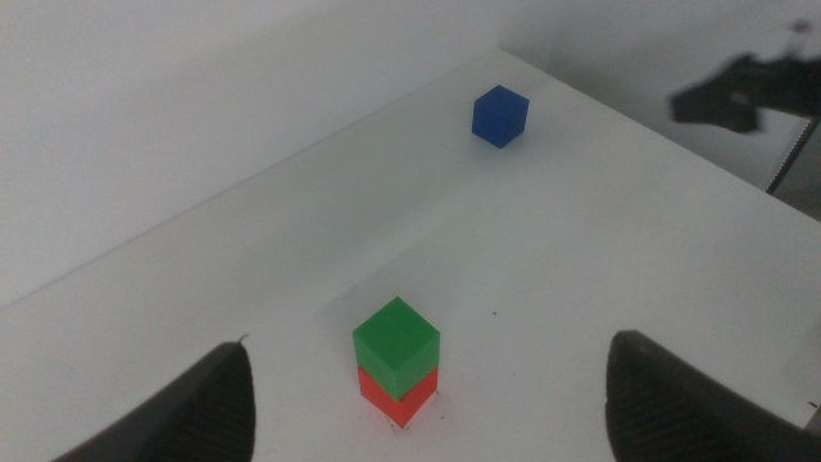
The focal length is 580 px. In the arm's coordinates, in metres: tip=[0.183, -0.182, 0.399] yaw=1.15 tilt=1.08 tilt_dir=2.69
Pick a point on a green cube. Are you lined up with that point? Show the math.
Green cube: at (394, 340)
Where the gripper would land, going straight down: below the picture
Offset right in the picture ≈ -0.008 m
Offset up in the picture ≈ 0.183 m
Picture right, in the arm's axes = (cos(yaw), sin(yaw)) = (cos(1.15), sin(1.15)) = (0.408, 0.913)
Picture up, in the arm's axes = (-sin(yaw), cos(yaw)) = (-0.913, 0.408)
Move = offset right × picture right + offset up × picture up = -0.008 × (0.408, 0.913) + 0.183 × (-0.913, 0.408) = (-0.170, 0.067) m
Goal = tip + move = (0.183, -0.182) + (-0.170, 0.067) = (0.013, -0.115) m
Distance to move = √((-0.170)² + 0.067²) = 0.183 m
Lined up (within 0.02 m)? 0.183 ≥ 0.02, so no
